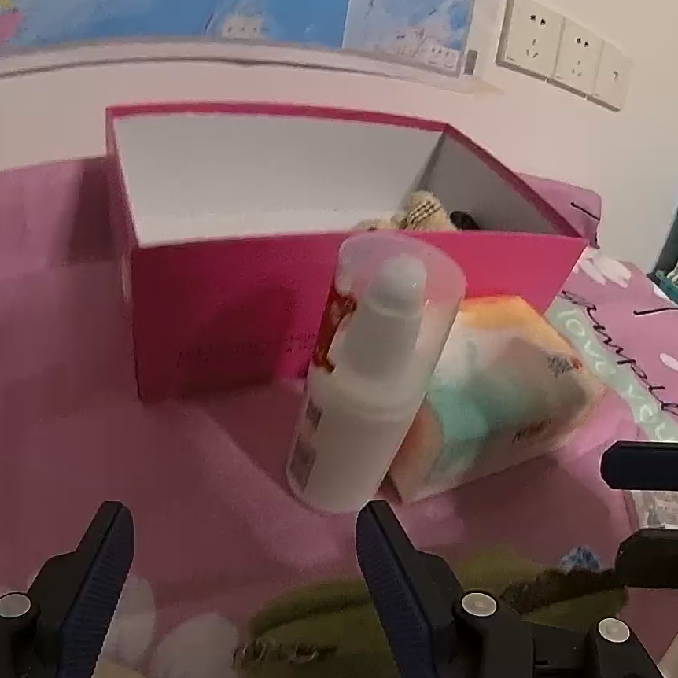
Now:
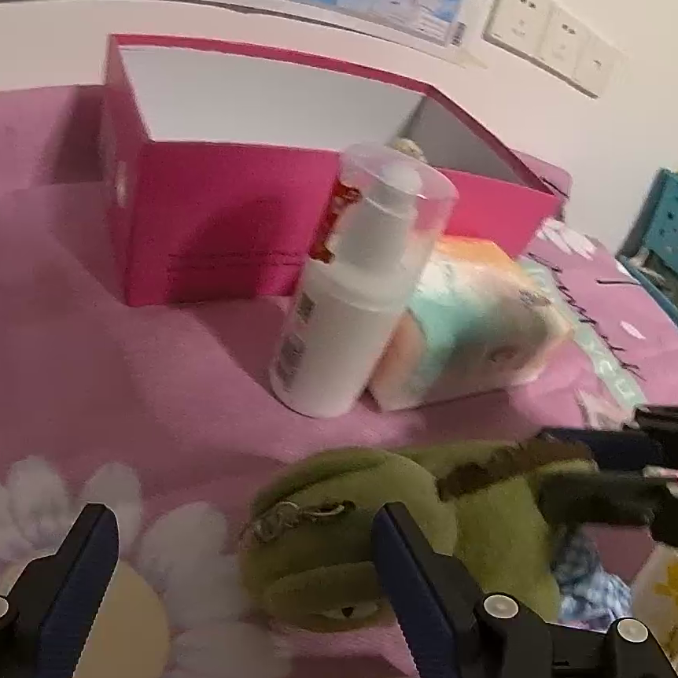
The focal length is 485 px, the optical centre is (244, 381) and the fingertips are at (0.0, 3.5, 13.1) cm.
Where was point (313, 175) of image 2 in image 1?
[320, 259]
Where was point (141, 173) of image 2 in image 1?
[137, 280]
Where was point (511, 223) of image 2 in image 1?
[538, 275]
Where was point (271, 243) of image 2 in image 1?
[284, 330]
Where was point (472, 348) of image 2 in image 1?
[494, 435]
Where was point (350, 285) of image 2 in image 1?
[356, 394]
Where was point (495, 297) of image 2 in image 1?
[520, 372]
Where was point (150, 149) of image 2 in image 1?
[140, 254]
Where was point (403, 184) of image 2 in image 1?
[404, 282]
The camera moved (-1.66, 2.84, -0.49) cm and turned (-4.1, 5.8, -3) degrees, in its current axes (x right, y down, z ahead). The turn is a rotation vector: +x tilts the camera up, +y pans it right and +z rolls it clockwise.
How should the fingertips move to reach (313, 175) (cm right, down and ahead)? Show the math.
Same point in image 1: (320, 259)
Lens distortion: too large to triangulate
Estimated depth ≈ 20.7 cm
Right of the camera ≈ 3.2 cm
Down from the camera ≈ -9.5 cm
From the fingertips = (right, down, depth) − fingertips = (3.2, -9.5, 20.7) − (0.0, 3.5, 13.1) = (3.2, -13.0, 7.6) cm
Is that point where the fingertips would close? no
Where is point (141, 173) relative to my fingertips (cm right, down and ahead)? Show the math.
Same point in image 1: (137, 280)
Lens distortion: too large to triangulate
Estimated depth ≈ 18.1 cm
Right of the camera ≈ -4.2 cm
Down from the camera ≈ -8.4 cm
From the fingertips = (right, down, depth) − fingertips = (-4.2, -8.4, 18.1) − (0.0, 3.5, 13.1) = (-4.2, -11.9, 5.0) cm
Is that point where the fingertips would close? no
